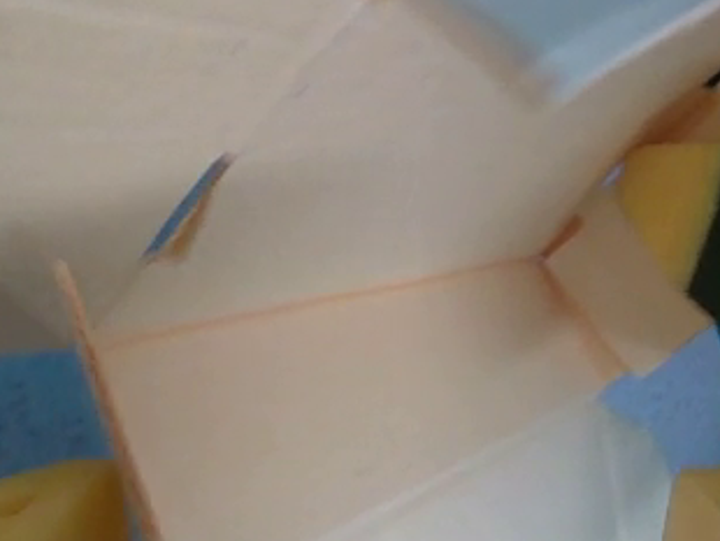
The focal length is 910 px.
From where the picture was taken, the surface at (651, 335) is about 22.2 cm away.
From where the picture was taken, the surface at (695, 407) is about 55.7 cm away.
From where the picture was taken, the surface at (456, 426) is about 17.9 cm away.
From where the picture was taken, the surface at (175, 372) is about 13.0 cm away.
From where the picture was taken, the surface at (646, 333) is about 22.3 cm away.
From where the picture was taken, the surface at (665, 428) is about 51.6 cm away.
